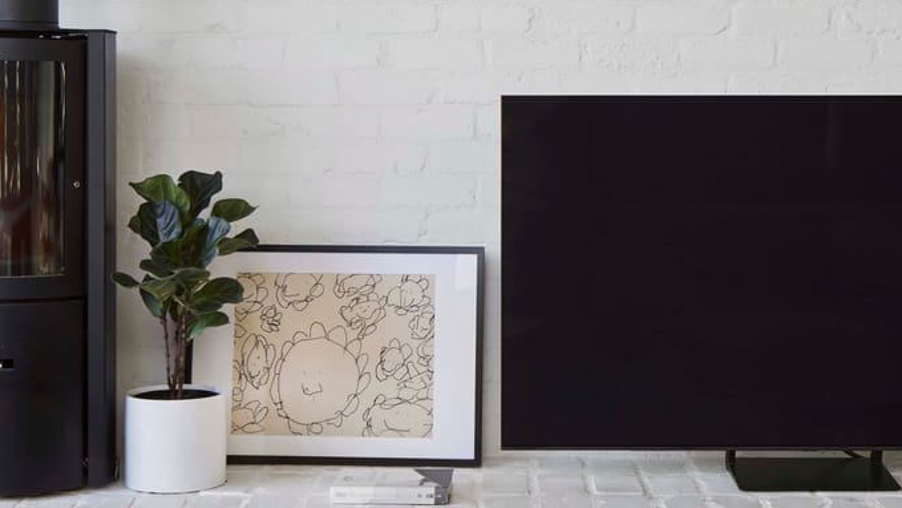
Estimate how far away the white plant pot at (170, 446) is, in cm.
362.5
